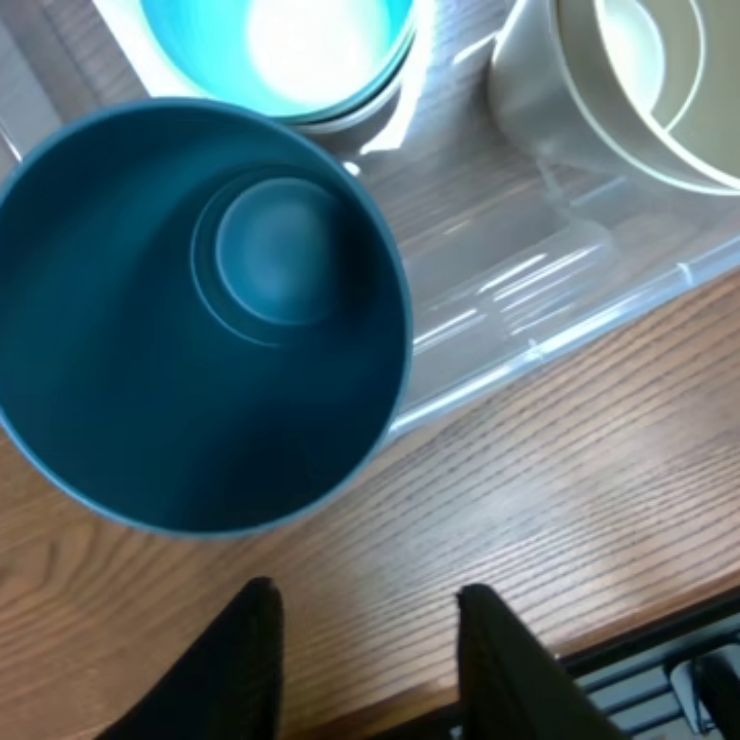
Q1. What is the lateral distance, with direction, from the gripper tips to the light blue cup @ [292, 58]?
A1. Left: 29 mm.

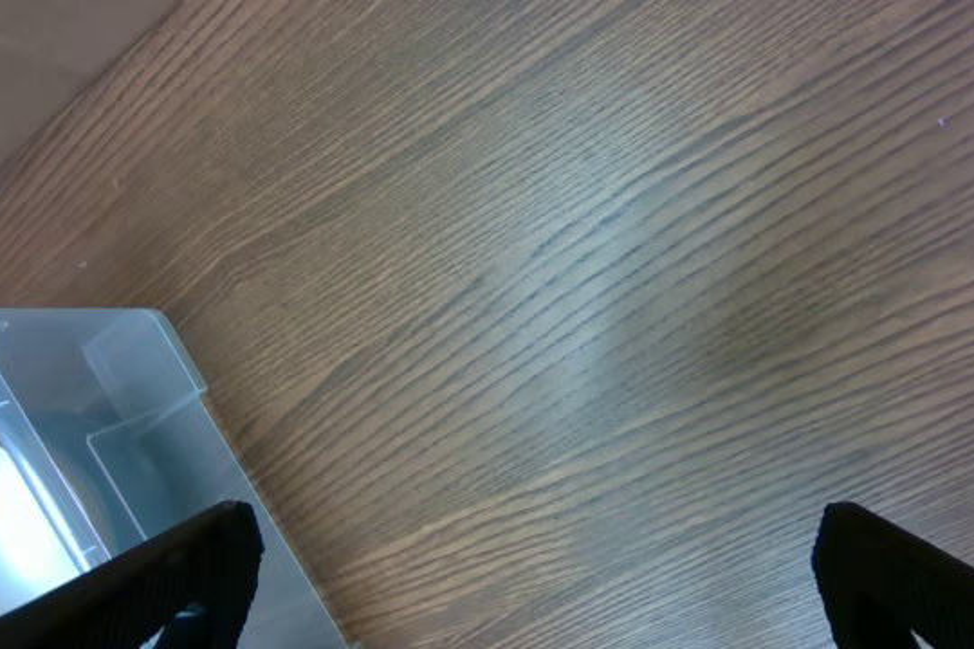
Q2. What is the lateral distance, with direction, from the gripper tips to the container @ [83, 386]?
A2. Left: 277 mm.

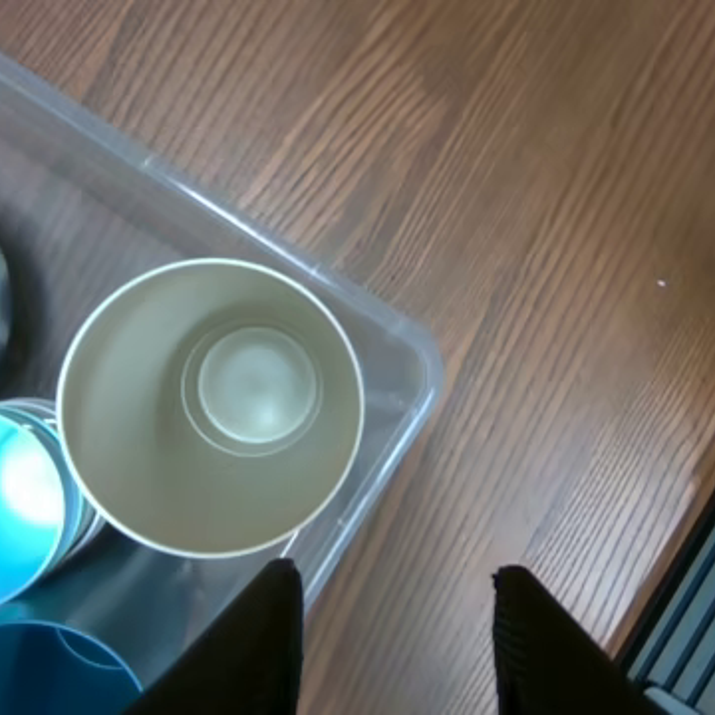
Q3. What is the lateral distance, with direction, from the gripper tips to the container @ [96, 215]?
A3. Left: 181 mm.

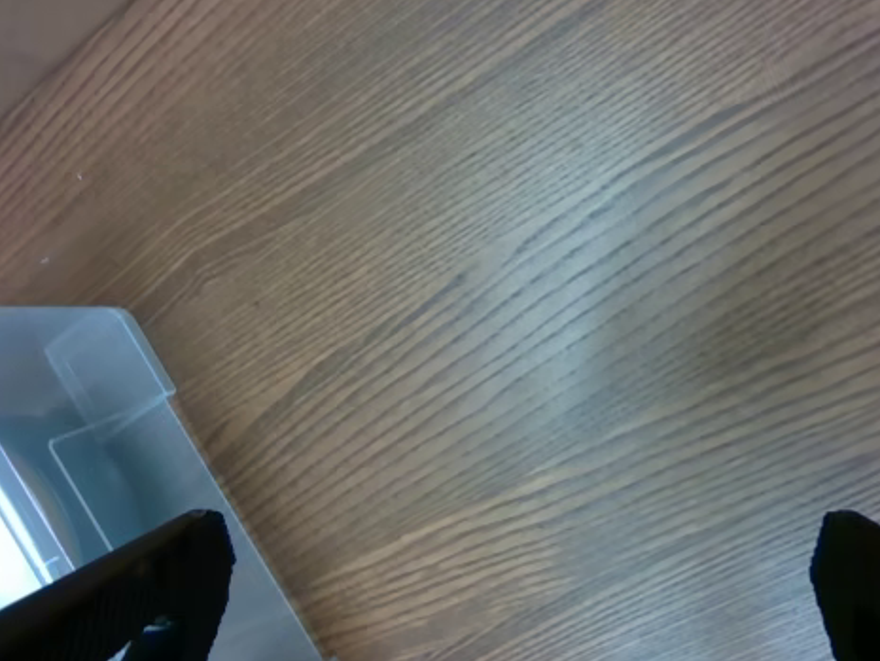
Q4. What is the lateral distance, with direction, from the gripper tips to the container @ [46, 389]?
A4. Left: 272 mm.

